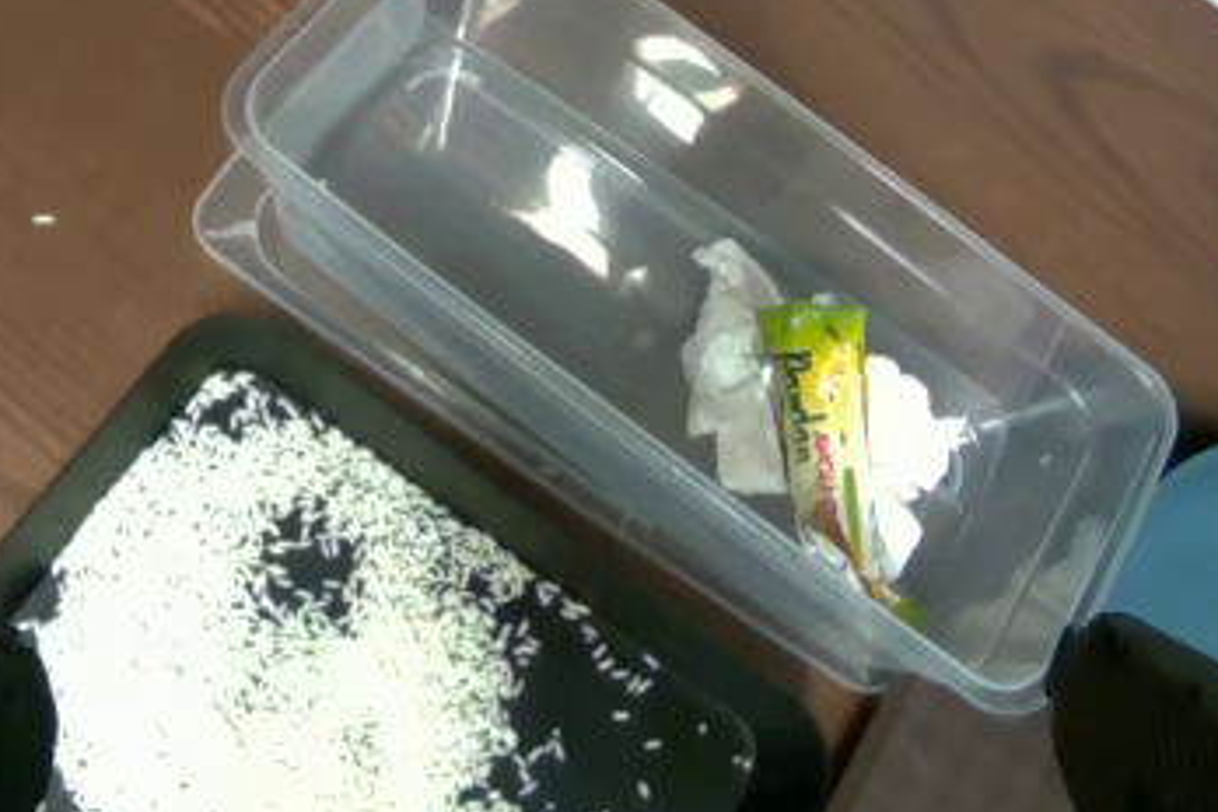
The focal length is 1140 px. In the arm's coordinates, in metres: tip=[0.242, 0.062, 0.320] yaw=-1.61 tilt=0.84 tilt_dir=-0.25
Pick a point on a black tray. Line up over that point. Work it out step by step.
Black tray: at (712, 694)
Spot straight below the gripper: (317, 700)
Error right in the picture: about 0.145 m
Error up in the picture: about 0.004 m
Picture right, in the arm's axes = (cos(yaw), sin(yaw)) = (cos(-1.61), sin(-1.61)) = (-0.039, -0.999)
Picture up, in the arm's axes = (-sin(yaw), cos(yaw)) = (0.999, -0.039)
Move = error right * picture right + error up * picture up = 0.145 * (-0.039, -0.999) + 0.004 * (0.999, -0.039) = (-0.002, -0.145) m
Goal = tip + move = (0.242, 0.062) + (-0.002, -0.145) = (0.240, -0.083) m
Distance to move = sqrt((-0.002)^2 + (-0.145)^2) = 0.145 m
Lined up to begin with (within 0.02 m)? 0.145 >= 0.02, so no
